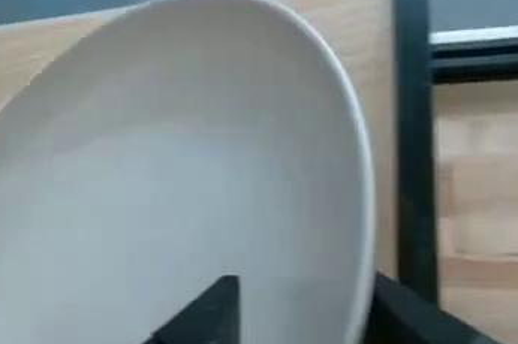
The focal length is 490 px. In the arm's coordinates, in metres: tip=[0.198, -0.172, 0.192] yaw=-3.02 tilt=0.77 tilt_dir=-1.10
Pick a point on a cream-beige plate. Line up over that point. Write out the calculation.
Cream-beige plate: pixel (163, 172)
Where the gripper would land: (308, 301)
Offset right in the image ≈ -0.056 m
Offset up in the image ≈ 0.052 m
Image right, in the arm's axes = (cos(yaw), sin(yaw)) = (cos(-3.02), sin(-3.02)) = (-0.993, -0.121)
Image up, in the arm's axes = (-sin(yaw), cos(yaw)) = (0.121, -0.993)
Move = offset right · image right + offset up · image up = -0.056 · (-0.993, -0.121) + 0.052 · (0.121, -0.993) = (0.062, -0.045) m
Target = tip + move = (0.198, -0.172) + (0.062, -0.045) = (0.260, -0.217) m
Distance to move = √(0.062² + (-0.045)²) = 0.077 m
Lined up before the move (within 0.02 m)? 0.077 ≥ 0.02, so no
